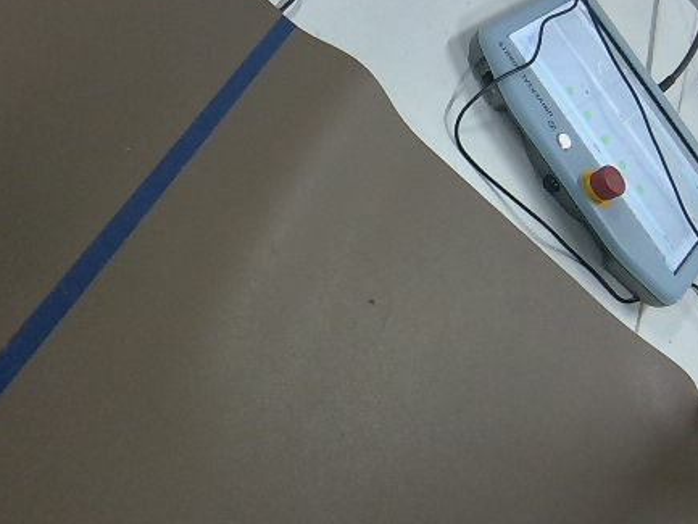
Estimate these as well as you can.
> 20 cm: is the spot at 316,63 farther than that from the camera?
yes
> Please give distance of the spot at 271,392 from the spot at 614,274. I need it in centimeters.
Just about 45.4 cm.
> What's the range from the camera to the spot at 5,23, in centimeters?
I'd estimate 31.6 cm.
> From the camera, how far is the spot at 614,274, in centimeters?
Depth: 69.0 cm.
> If you measured from the camera, would the spot at 440,395 or the spot at 271,392 be closer?
That would be the spot at 271,392.
> Give the depth of the spot at 390,341 relative to the camera. I need it in centimeters.
Approximately 37.9 cm.
> Give an estimate of the distance between the spot at 87,55 and the spot at 440,395. I need it in centimeters.
Estimated: 23.7 cm.
